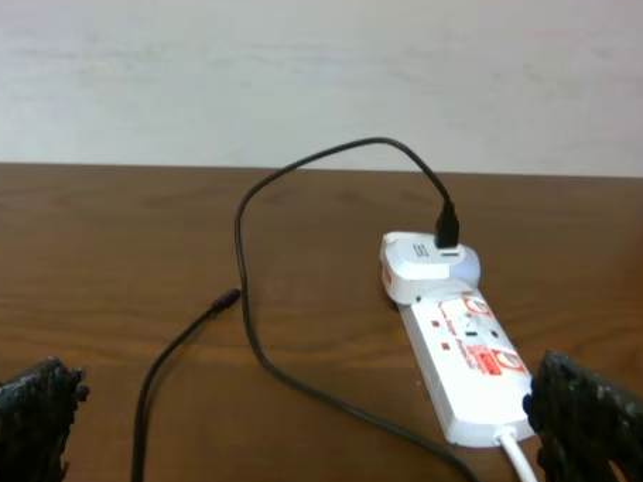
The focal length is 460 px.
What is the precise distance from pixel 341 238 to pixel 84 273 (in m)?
0.245

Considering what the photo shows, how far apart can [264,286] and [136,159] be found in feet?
1.022

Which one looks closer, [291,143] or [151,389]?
[151,389]

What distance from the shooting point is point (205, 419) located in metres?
0.280

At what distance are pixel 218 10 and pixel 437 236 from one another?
364 mm

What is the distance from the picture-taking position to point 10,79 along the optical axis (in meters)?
0.522

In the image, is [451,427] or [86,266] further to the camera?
[86,266]

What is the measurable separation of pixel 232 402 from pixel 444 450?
131mm

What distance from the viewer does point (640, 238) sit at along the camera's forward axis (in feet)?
1.682

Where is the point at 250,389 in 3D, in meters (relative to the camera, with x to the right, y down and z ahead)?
(-0.047, 0.098, 0.301)

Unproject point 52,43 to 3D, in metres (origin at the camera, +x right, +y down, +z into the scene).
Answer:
(-0.311, -0.230, 0.506)

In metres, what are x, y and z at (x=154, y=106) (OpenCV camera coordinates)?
(-0.208, -0.167, 0.555)

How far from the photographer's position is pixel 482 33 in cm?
55.0

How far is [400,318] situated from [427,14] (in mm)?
367

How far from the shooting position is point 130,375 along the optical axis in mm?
305

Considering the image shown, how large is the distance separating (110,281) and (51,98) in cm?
29.7

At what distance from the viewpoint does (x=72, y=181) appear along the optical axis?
21.72 inches

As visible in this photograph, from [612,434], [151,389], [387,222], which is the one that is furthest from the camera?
[387,222]

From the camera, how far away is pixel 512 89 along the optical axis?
58.7 centimetres

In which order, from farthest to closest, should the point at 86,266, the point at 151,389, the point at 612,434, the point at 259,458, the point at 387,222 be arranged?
the point at 387,222 > the point at 86,266 > the point at 151,389 > the point at 259,458 > the point at 612,434

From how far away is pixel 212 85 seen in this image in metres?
0.549

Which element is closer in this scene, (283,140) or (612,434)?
(612,434)

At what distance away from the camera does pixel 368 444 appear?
272 millimetres
